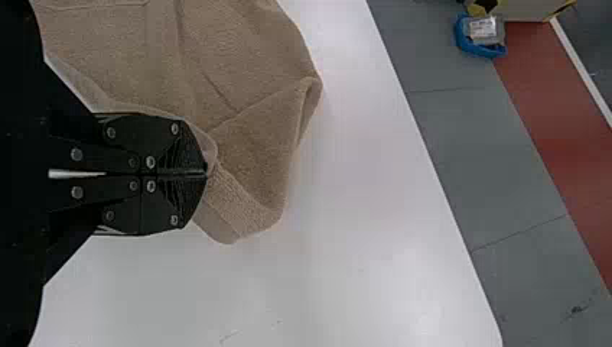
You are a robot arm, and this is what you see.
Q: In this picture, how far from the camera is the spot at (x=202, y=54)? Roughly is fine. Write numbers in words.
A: fifteen inches
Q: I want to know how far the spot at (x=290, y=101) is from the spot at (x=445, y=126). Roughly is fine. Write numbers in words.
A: fifty-eight inches
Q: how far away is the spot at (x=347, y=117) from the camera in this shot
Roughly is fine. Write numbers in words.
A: seventeen inches
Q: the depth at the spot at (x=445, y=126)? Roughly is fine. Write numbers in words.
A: sixty-four inches
